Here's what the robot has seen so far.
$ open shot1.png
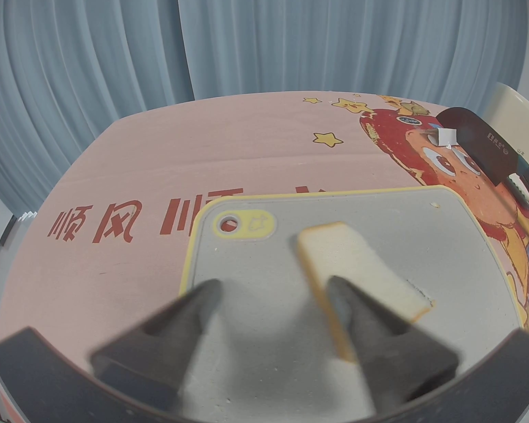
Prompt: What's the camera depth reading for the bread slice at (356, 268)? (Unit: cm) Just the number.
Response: 9.9

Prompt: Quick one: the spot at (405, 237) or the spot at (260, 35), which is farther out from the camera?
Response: spot at (260, 35)

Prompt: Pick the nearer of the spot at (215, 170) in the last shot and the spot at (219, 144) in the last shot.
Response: spot at (215, 170) in the last shot

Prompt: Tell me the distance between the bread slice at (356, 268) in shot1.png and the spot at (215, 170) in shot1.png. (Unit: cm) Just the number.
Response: 15.0

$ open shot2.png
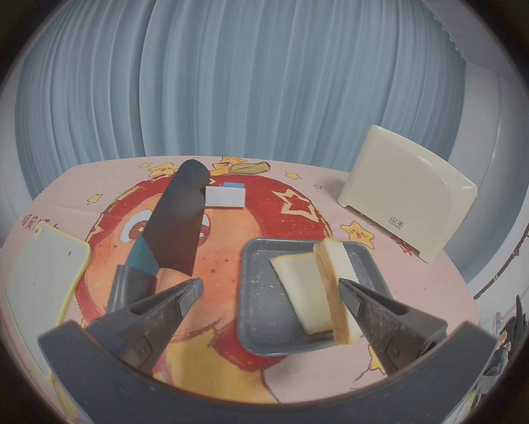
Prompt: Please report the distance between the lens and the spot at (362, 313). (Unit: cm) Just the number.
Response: 6.0

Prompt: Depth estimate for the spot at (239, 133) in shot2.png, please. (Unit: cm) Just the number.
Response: 78.6

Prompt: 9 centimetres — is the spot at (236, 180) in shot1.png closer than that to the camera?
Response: Nope.

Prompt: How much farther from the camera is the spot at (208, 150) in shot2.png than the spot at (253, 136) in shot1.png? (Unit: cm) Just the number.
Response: 60.6

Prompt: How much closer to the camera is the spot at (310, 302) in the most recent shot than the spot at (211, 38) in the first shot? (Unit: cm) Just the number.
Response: 43.3

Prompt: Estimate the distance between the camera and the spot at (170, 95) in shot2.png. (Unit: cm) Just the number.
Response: 57.5

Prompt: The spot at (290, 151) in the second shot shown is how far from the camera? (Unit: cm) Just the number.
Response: 90.1

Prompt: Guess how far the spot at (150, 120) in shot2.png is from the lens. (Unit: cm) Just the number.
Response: 61.7

